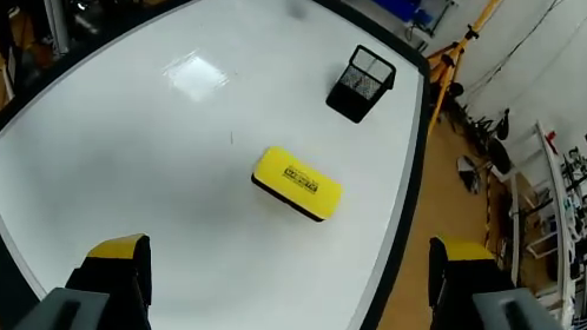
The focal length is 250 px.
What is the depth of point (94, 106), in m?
0.283
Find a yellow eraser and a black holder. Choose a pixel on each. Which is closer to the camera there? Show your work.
Yellow eraser: at (285, 177), depth ~ 29.5 cm
Black holder: at (353, 94), depth ~ 39.4 cm
Depths: 29.5 < 39.4
Answer: yellow eraser
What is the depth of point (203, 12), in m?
0.481
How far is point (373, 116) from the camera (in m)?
0.451
